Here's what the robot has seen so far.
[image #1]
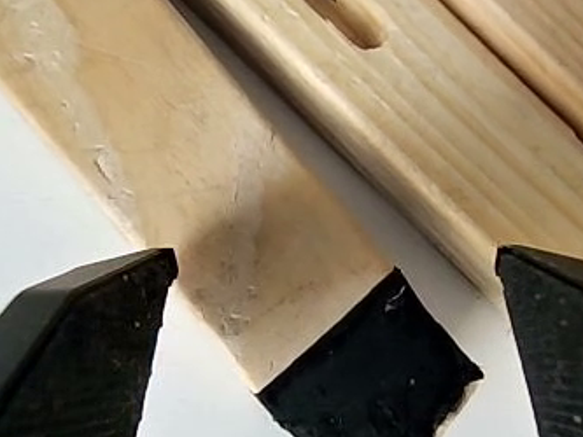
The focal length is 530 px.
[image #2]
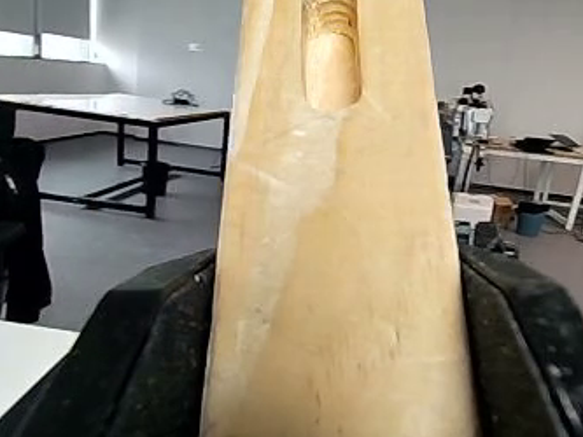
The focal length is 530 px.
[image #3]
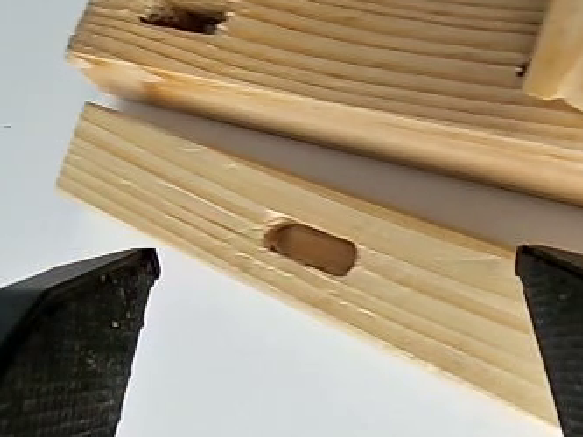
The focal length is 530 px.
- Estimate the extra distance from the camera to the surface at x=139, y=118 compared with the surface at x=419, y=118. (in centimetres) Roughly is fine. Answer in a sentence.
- The range offset of the surface at x=139, y=118 beyond the surface at x=419, y=118 is 8 cm.
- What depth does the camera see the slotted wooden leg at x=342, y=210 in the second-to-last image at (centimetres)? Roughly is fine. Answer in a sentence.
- The distance from the camera to the slotted wooden leg at x=342, y=210 in the second-to-last image is 8 cm.
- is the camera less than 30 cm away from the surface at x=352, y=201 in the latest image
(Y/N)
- Y
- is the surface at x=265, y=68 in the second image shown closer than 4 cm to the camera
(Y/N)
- N
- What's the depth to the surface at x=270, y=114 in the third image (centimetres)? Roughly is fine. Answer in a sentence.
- The surface at x=270, y=114 in the third image appears at a camera distance of 16 cm.
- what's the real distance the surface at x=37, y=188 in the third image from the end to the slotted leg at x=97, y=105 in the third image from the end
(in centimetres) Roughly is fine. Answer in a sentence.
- The direct distance between the surface at x=37, y=188 in the third image from the end and the slotted leg at x=97, y=105 in the third image from the end works out to 3 cm.
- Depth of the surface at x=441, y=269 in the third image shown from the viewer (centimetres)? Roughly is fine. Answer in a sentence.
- The distance between the lens and the surface at x=441, y=269 in the third image shown is 13 cm.
